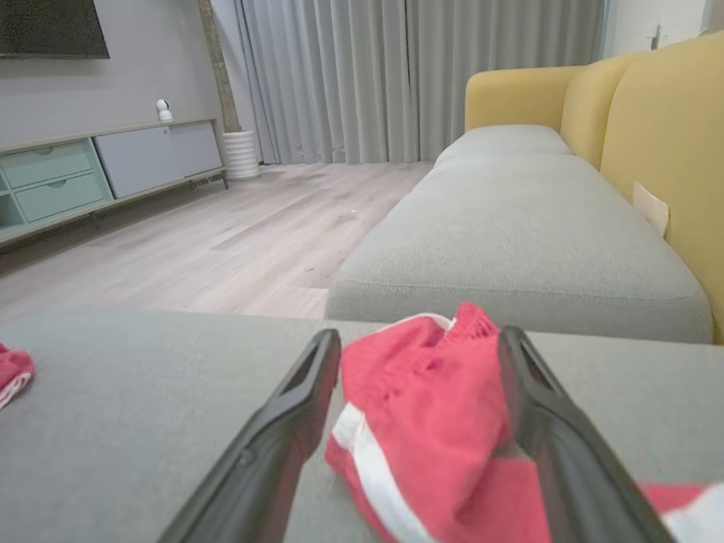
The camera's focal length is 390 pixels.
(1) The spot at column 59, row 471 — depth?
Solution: 25.7 cm
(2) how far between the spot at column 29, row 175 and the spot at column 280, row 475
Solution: 238.1 cm
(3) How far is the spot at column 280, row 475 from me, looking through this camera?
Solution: 6.9 cm
